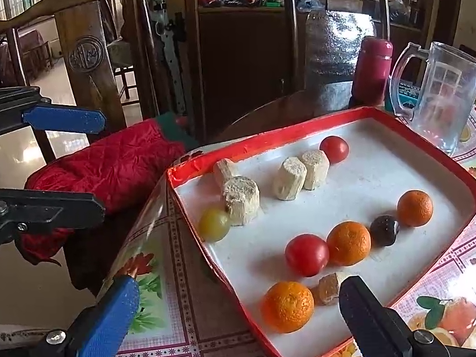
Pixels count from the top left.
Query: Tap the red tomato @ (305,254) on its side nearest the green grape @ (213,227). Does it scoot right or left as the camera sees it?
Result: right
Query: If a vertical line is drawn on the image halfway between the red tomato @ (305,254) and the green grape @ (213,227), is the green grape @ (213,227) to its right or left?
Result: left
